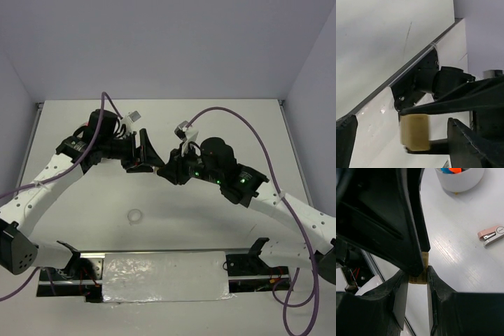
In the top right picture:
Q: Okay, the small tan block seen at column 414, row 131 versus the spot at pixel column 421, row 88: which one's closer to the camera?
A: The small tan block seen at column 414, row 131
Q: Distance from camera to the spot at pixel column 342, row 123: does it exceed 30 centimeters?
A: No
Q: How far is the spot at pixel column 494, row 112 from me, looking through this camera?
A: About 19.2 centimeters
